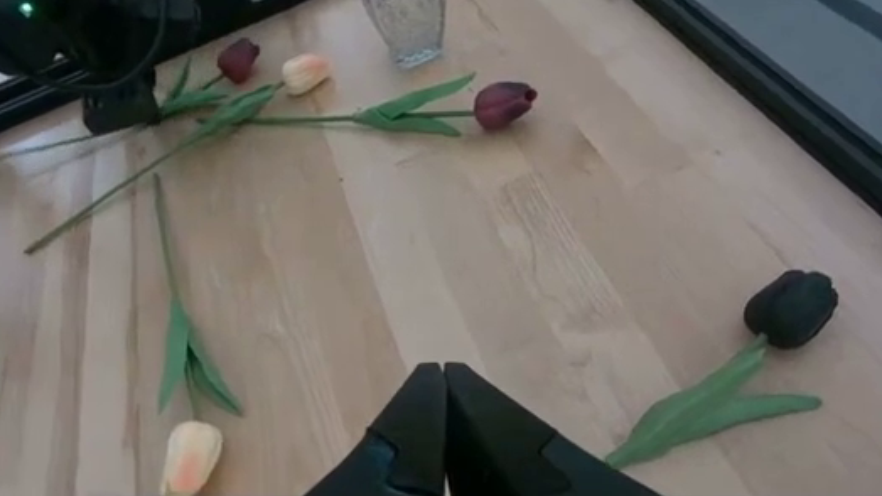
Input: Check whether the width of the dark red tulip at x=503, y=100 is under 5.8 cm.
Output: yes
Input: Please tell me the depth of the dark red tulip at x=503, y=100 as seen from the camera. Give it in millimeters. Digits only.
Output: 415
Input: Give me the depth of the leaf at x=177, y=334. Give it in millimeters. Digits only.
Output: 389
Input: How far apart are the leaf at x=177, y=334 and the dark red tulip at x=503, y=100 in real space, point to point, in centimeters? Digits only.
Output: 29.8
